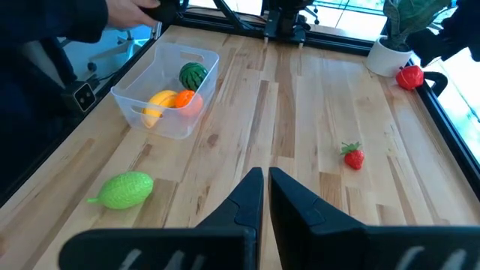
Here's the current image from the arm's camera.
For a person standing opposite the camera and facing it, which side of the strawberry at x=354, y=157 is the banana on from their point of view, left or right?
right
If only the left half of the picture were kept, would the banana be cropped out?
no
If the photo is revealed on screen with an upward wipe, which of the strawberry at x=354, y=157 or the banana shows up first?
the strawberry
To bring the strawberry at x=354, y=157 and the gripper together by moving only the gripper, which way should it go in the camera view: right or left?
right
